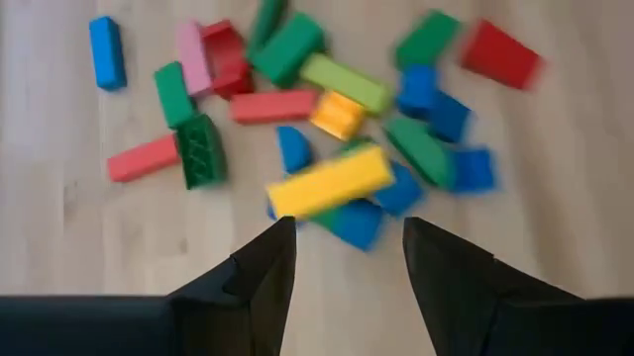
Is the separation between the yellow long block at x=332, y=180 and the tool tip below 200 mm? (yes/no) yes
